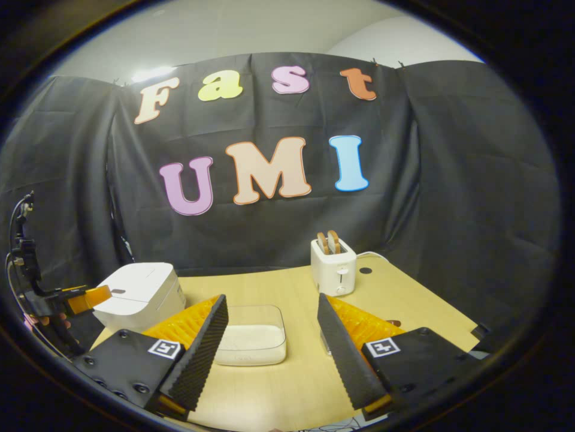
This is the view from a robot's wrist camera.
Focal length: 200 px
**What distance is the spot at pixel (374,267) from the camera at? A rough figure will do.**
76 centimetres.

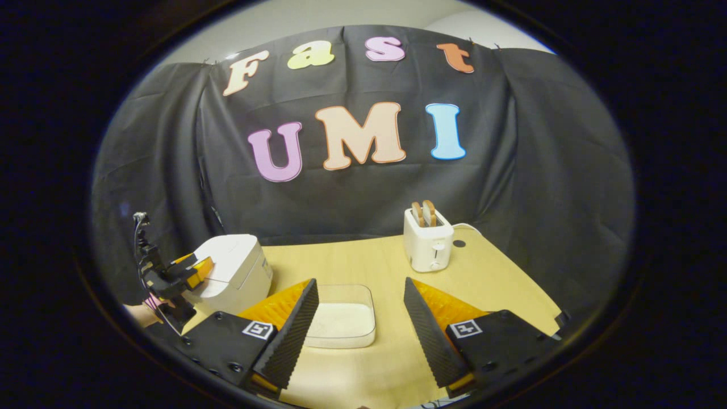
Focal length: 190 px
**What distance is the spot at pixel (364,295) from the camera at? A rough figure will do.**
40 centimetres.

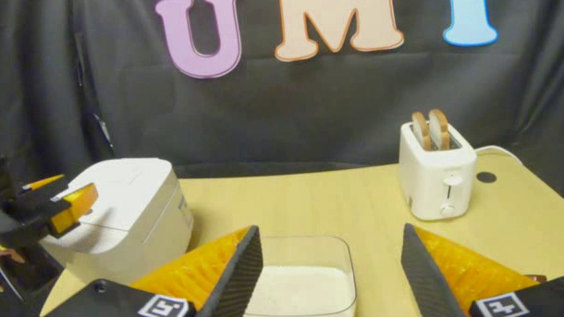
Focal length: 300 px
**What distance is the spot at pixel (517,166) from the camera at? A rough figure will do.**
63 centimetres.

